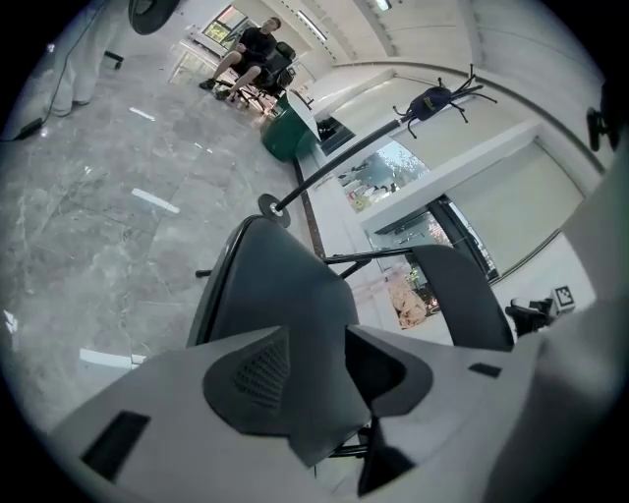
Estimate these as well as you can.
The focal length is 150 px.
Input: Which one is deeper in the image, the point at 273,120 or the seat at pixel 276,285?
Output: the point at 273,120
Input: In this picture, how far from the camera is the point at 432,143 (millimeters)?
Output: 985 millimeters
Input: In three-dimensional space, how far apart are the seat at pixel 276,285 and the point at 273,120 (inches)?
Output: 76.9 inches
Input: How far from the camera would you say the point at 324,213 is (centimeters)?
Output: 132.4 centimeters
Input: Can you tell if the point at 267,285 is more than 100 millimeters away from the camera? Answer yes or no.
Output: yes
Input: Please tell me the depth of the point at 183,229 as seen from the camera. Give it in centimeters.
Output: 46.4 centimeters
